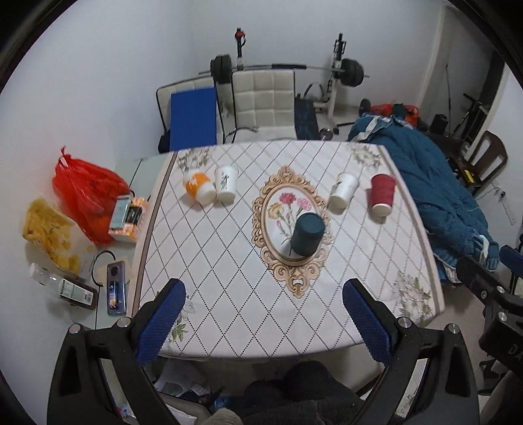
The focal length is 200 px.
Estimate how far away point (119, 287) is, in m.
0.423
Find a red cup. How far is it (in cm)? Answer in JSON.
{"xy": [381, 195], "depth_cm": 49.5}
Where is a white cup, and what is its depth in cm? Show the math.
Position in the image: (226, 182)
Edges: (226, 165), (226, 205)
Size in pixels = 205 - 165 = 40 px
Actual size ≈ 11.3 cm
Distance = focal length · actual size / size in pixels = 200 · 11.3 / 40 = 56.5 cm
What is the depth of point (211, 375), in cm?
84.4
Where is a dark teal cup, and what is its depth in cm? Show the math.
Position in the image: (306, 234)
Edges: (294, 229), (321, 239)
Size in pixels = √((321 - 294)² + (239 - 229)²) = 29 px
Actual size ≈ 6.2 cm
Distance = focal length · actual size / size in pixels = 200 · 6.2 / 29 = 42.8 cm
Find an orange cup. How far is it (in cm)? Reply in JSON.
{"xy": [198, 188], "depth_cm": 52.0}
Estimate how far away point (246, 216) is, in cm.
53.7
